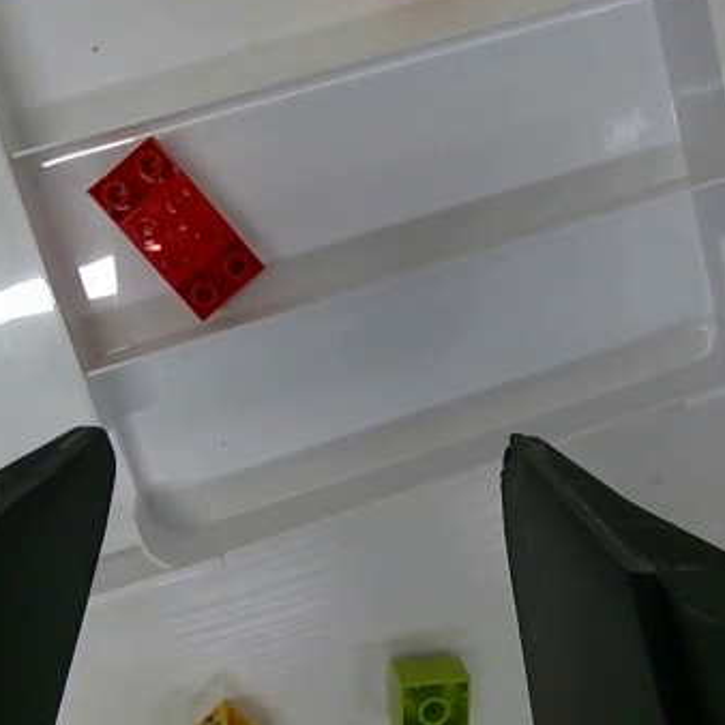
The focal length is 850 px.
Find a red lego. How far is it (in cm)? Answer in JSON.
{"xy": [151, 198], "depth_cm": 30.9}
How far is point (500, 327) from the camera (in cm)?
35.7
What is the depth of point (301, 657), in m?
0.371
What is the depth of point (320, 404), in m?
0.350
